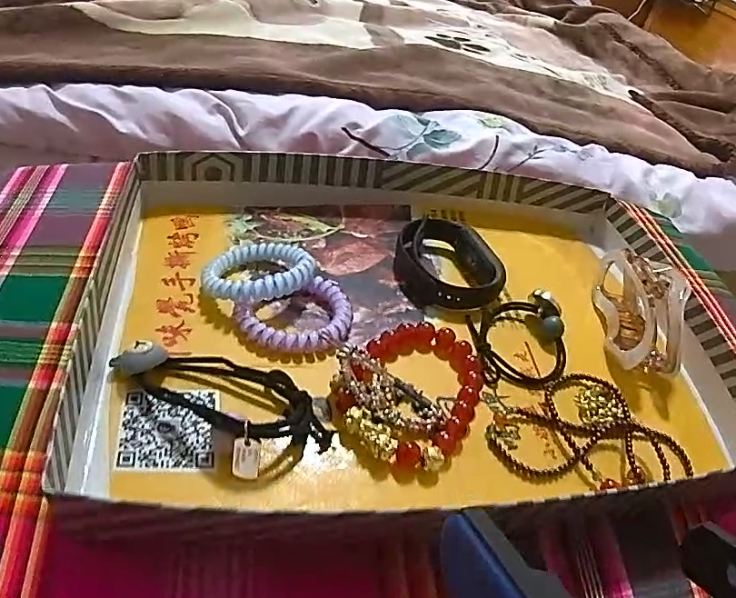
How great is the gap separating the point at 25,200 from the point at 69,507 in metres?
0.25

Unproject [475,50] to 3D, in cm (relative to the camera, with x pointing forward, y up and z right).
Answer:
(108.3, 51.5, 25.0)

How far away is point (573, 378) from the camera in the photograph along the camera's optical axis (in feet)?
0.87

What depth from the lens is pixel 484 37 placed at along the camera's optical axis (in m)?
1.20

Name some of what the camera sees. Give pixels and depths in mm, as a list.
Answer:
- tray (229, 521): 155 mm

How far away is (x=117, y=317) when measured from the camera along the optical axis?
24.1cm

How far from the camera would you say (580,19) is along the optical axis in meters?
1.67

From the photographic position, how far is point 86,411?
0.19 metres

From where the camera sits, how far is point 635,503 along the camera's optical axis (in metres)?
0.19

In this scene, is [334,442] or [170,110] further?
[170,110]

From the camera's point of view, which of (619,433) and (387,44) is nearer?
(619,433)

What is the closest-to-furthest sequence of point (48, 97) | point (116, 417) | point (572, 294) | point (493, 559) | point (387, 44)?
point (493, 559) < point (116, 417) < point (572, 294) < point (48, 97) < point (387, 44)

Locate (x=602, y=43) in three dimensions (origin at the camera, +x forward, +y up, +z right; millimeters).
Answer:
(1482, 772, 761)

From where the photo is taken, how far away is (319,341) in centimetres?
24.1

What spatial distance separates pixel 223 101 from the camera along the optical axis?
2.007ft

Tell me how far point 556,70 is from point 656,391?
3.495 feet

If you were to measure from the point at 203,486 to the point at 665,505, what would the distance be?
19.1 centimetres

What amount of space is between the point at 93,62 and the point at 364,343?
1.925 ft
